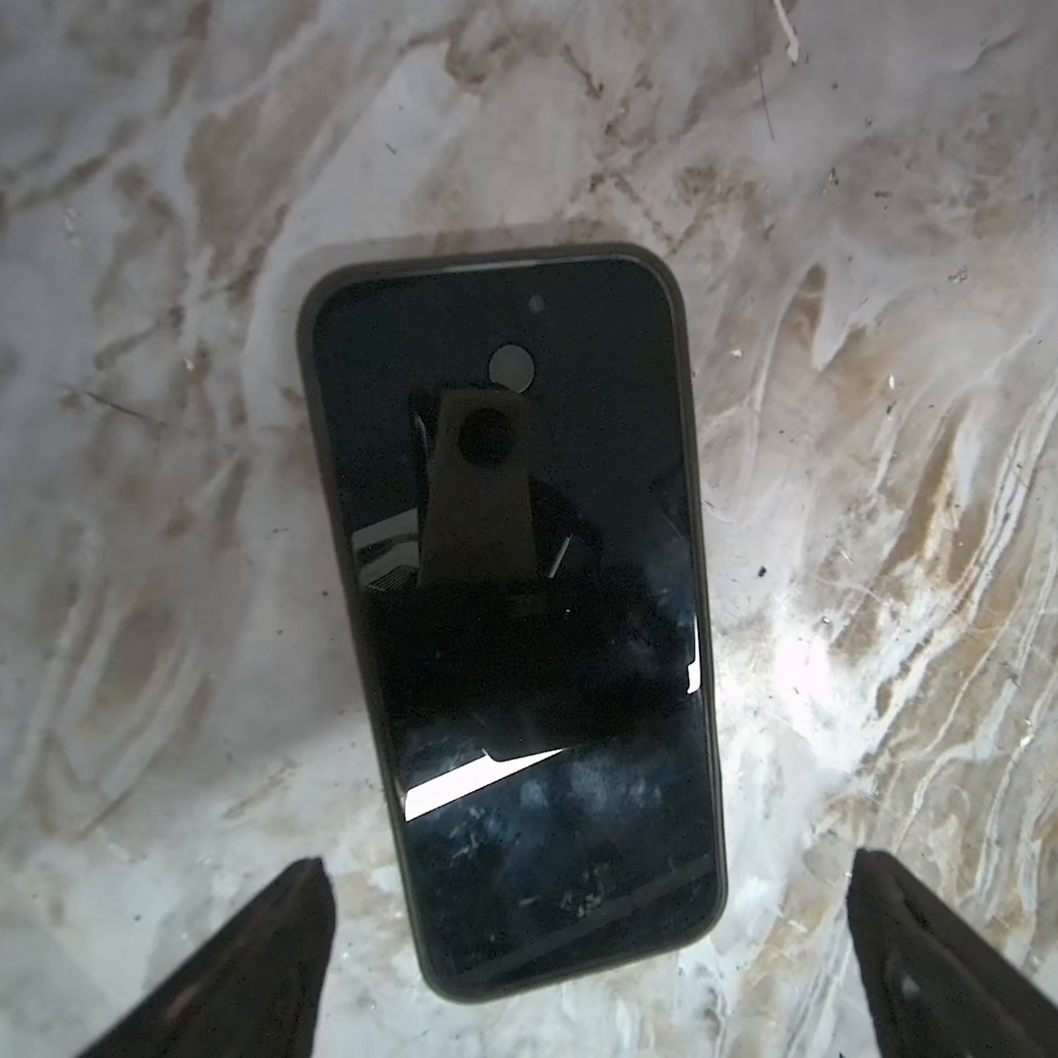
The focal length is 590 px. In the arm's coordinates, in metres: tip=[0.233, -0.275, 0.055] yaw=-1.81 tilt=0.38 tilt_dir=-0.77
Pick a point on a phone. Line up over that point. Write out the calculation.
Phone: at (495, 376)
Spot straight below the gripper: (550, 768)
Error right in the picture ≈ -0.010 m
Error up in the picture ≈ 0.079 m
Picture right, in the arm's axes = (cos(yaw), sin(yaw)) = (cos(-1.81), sin(-1.81)) = (-0.237, -0.972)
Picture up, in the arm's axes = (-sin(yaw), cos(yaw)) = (0.972, -0.237)
Move = error right × picture right + error up × picture up = -0.010 × (-0.237, -0.972) + 0.079 × (0.972, -0.237) = (0.079, -0.009) m
Target = tip + move = (0.233, -0.275) + (0.079, -0.009) = (0.312, -0.284) m
Distance to move = √(0.079² + (-0.009)²) = 0.080 m
Lined up to begin with (within 0.02 m)? 0.080 ≥ 0.02, so no
